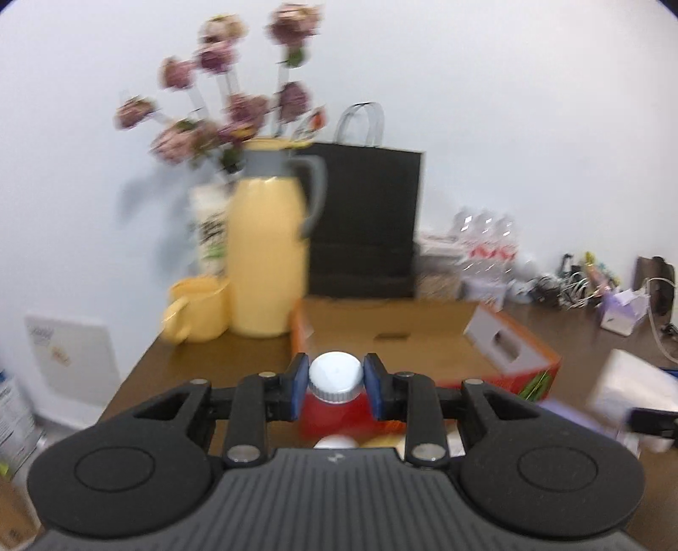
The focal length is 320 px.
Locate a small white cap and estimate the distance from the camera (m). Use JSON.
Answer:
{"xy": [336, 376], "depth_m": 0.134}

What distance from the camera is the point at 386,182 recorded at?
595 millimetres

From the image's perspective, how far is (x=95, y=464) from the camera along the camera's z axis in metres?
0.043

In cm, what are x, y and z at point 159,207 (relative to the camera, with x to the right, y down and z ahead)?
(-43.3, -18.4, 66.8)

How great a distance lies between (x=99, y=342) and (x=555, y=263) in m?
1.422

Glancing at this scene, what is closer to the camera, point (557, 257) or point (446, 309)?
point (446, 309)

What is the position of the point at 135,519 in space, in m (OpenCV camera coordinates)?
(-0.034, 0.040, 0.033)

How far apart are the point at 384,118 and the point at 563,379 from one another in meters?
0.648

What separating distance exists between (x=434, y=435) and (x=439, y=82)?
0.803 metres

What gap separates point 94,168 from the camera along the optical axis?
2.004ft

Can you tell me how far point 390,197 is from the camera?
603 millimetres

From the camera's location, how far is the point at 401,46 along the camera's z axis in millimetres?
593

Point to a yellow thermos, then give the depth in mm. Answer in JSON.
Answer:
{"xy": [269, 250], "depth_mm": 466}

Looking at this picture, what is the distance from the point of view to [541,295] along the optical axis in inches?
29.90

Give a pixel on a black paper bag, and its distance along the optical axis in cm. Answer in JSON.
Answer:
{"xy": [365, 221], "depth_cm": 61.8}

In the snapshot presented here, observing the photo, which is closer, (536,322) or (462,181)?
(536,322)

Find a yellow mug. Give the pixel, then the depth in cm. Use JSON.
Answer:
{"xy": [195, 307], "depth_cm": 45.0}

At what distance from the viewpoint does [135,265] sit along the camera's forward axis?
704 mm

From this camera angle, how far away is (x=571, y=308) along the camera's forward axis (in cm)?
72.3

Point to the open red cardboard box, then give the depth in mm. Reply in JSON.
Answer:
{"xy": [407, 339], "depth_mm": 530}

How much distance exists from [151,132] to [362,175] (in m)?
0.524

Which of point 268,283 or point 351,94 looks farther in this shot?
point 351,94
